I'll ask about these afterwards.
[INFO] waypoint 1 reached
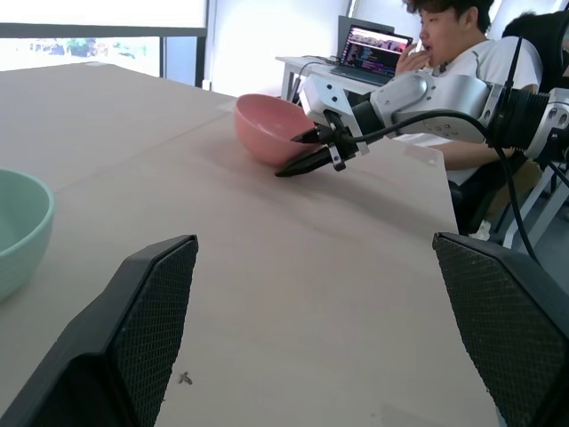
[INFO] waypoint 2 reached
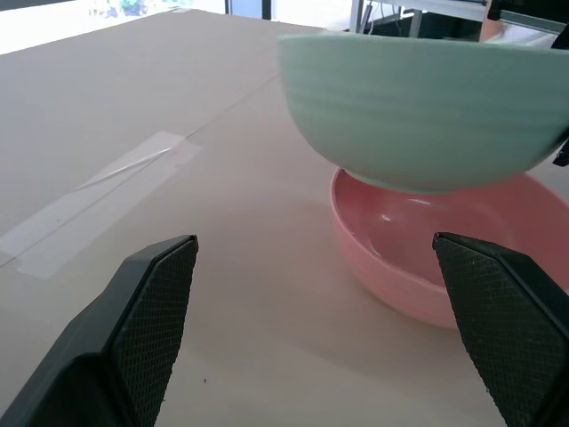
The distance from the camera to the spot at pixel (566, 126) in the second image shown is 12 centimetres.
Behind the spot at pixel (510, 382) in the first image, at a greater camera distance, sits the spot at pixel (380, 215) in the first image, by 32 centimetres.
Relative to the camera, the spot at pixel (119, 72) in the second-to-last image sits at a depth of 79 centimetres.
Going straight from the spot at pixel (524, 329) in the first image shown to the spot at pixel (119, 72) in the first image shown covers 90 centimetres.
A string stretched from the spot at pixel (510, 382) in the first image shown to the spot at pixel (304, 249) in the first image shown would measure 25 centimetres.
